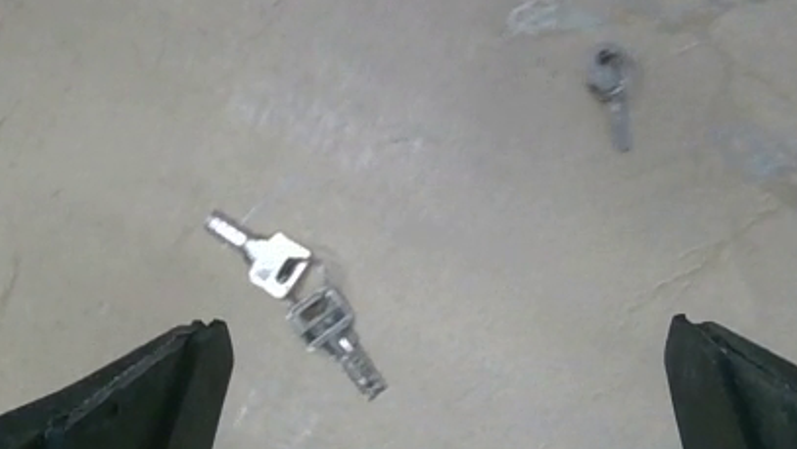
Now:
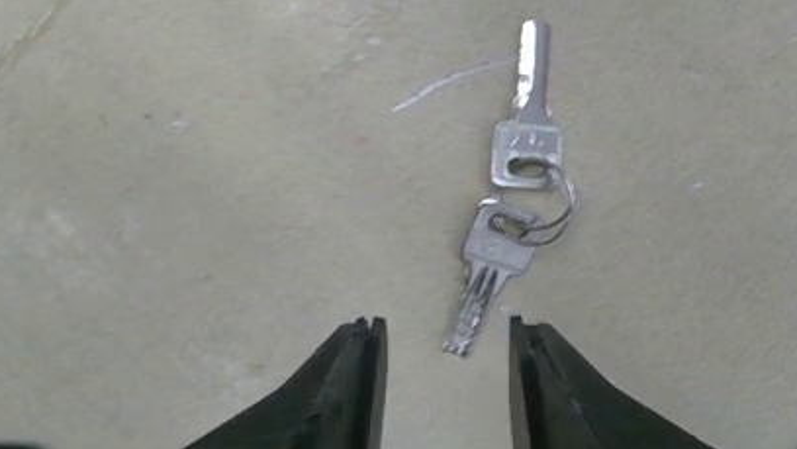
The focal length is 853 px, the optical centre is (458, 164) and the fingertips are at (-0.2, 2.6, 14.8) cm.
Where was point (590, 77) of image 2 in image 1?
[335, 174]
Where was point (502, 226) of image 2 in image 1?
[308, 310]
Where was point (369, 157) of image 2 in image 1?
[221, 286]
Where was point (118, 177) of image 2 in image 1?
[81, 359]
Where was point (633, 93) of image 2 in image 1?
[366, 173]
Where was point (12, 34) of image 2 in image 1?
out of view
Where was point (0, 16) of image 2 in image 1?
out of view
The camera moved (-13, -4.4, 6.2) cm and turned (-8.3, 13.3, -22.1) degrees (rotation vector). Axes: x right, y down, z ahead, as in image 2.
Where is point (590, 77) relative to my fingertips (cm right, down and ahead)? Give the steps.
Match in image 1: (335, 174)
Lens distortion: small
Without the rotation = (335, 174) rotated by (8.3, -13.3, 22.1) degrees = (154, -42)
Disparity in x = 154 − 590 = -436 px
Pixels from centre = 154 − 458 = -304 px
Depth = (focal length × move right − pixels from centre × move ahead) ÷ disparity = (853 × (-13) − (-304) × 6.2) ÷ (-436) = (-11089 − (-1884.8)) ÷ (-436) = -9204.2 ÷ (-436) = 21.1 cm
Right of the camera = (x − centre x) × depth ÷ focal length = (590 − 458) × 21.1 ÷ 853 = 3.3 cm
Down from the camera = (y − centre y) × depth ÷ focal length = (77 − 164) × 21.1 ÷ 853 = -2.2 cm
From the fingertips = (right, down, depth) − fingertips = (3.3, -2.2, 21.1) − (-0.2, 2.6, 14.8) = (3.5, -4.8, 6.3) cm
If I closed now, would that point be between the fingertips? no
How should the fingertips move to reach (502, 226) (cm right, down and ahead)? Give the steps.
Match in image 1: (308, 310)
Lens distortion: small
Without the rotation = (308, 310) rotated by (8.3, -13.3, 22.1) degrees = (74, 83)
Disparity in x = 74 − 502 = -428 px
Pixels from centre = 74 − 458 = -384 px
Depth = (focal length × move right − pixels from centre × move ahead) ÷ disparity = (853 × (-13) − (-384) × 6.2) ÷ (-428) = (-11089 − (-2380.8)) ÷ (-428) = -8708.2 ÷ (-428) = 20.3 cm
Right of the camera = (x − centre x) × depth ÷ focal length = (502 − 458) × 20.3 ÷ 853 = 1.0 cm
Down from the camera = (y − centre y) × depth ÷ focal length = (226 − 164) × 20.3 ÷ 853 = 1.5 cm
From the fingertips = (right, down, depth) − fingertips = (1.0, 1.5, 20.3) − (-0.2, 2.6, 14.8) = (1.2, -1.1, 5.5) cm
If I closed now, would that point be between the fingertips? no
